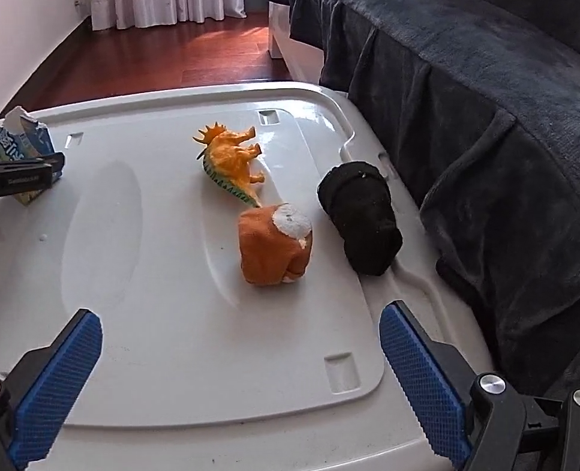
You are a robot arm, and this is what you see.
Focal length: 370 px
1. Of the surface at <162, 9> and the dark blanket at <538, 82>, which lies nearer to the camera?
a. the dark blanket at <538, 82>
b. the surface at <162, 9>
a.
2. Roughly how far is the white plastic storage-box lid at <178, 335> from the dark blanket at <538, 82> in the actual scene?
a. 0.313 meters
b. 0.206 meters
a.
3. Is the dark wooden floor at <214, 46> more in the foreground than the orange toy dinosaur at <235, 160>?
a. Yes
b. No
b.
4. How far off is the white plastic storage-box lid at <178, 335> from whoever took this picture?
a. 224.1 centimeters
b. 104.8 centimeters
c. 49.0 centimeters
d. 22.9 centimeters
d.
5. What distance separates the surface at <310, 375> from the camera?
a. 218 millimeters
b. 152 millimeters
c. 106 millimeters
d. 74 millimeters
a.
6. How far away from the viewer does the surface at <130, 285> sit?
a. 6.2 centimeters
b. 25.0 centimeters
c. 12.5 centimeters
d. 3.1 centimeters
b.
